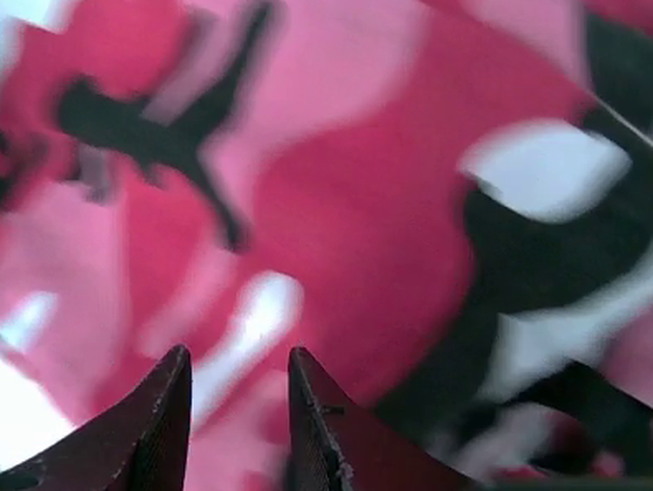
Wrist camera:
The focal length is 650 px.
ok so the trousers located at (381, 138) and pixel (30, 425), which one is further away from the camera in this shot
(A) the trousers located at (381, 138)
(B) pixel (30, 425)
B
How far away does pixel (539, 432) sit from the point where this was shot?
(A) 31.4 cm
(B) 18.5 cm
B
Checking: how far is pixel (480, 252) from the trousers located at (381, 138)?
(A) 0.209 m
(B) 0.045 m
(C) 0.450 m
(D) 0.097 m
B
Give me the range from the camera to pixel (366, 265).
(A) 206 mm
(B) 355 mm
A
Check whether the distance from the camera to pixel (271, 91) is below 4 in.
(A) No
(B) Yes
A
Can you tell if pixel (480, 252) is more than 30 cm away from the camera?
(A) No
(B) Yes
A
